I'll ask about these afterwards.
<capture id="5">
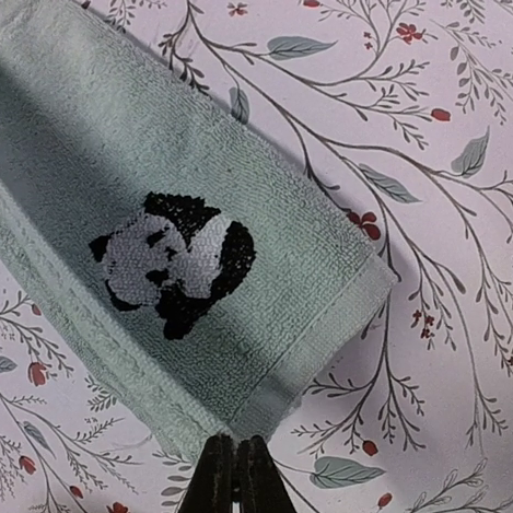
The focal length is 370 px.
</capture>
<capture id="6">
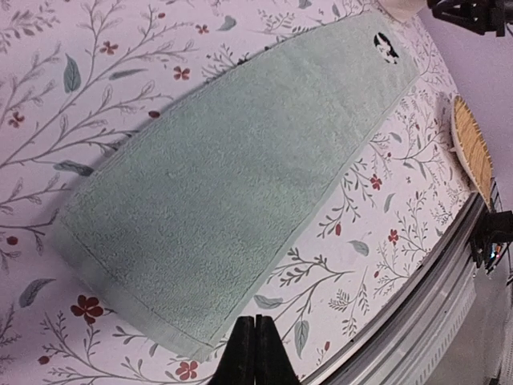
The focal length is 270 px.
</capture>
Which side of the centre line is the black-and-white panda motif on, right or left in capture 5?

left

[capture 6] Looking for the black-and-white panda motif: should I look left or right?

right

